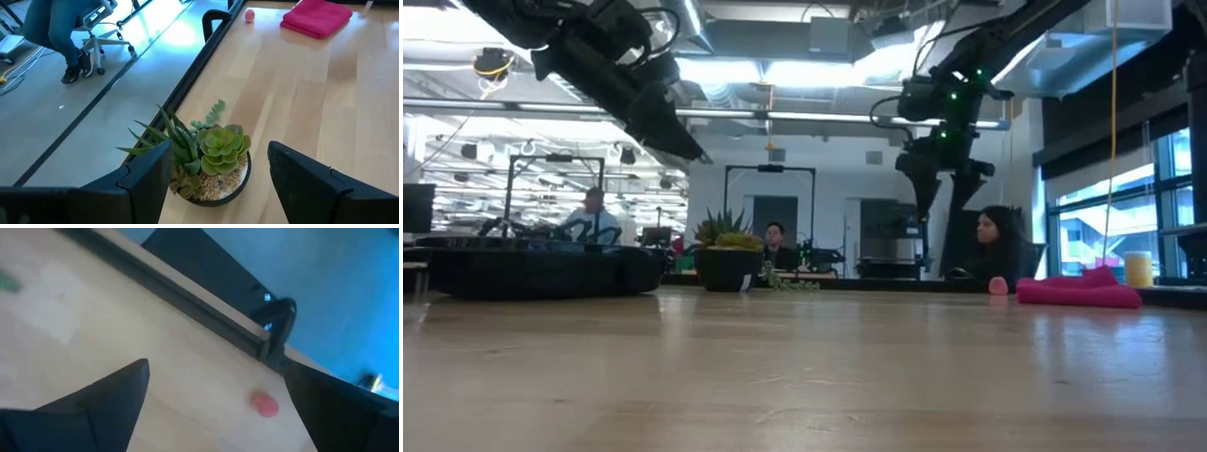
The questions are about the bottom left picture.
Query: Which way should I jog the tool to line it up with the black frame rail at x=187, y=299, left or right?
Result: Left.
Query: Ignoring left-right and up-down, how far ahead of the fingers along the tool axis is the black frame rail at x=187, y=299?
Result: 12.3 cm.
